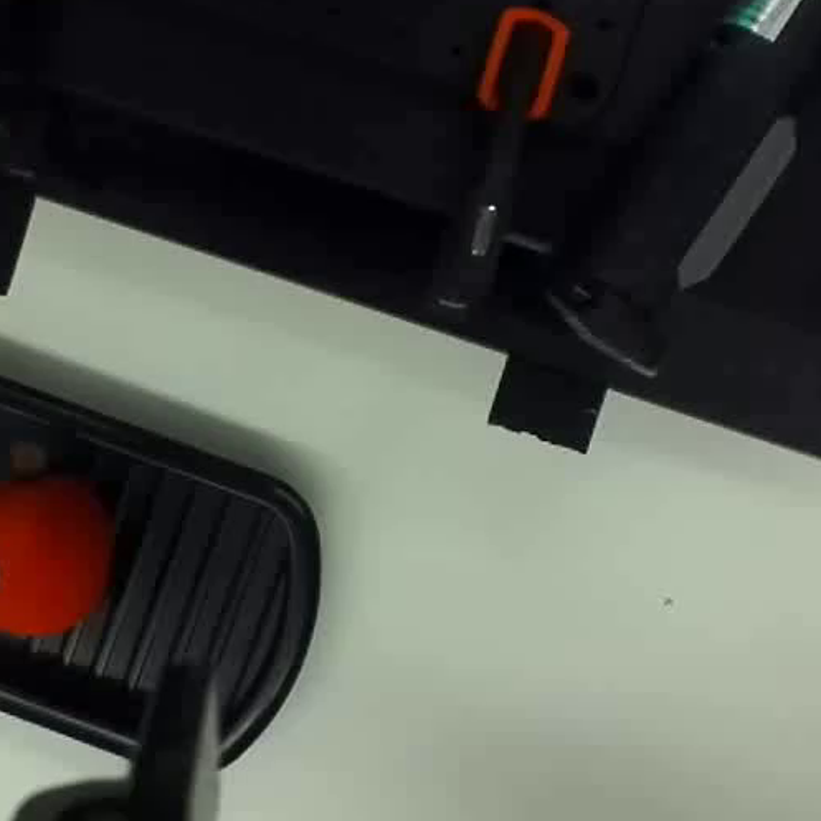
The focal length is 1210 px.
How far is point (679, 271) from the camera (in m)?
0.46
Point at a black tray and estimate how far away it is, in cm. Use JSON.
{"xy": [215, 574], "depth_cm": 58.8}
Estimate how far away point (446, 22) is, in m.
0.47
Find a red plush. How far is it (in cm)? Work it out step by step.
Position in the image: (17, 544)
Opposite edges: (13, 481), (33, 637)
Span in pixels = √((33 − 13)² + (637 − 481)²) = 157 px
Physical span ≈ 7.0 cm
Distance = focal length × physical span ÷ span in pixels = 1210 × 7.0 ÷ 157 = 53.9 cm
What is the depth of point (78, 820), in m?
0.12
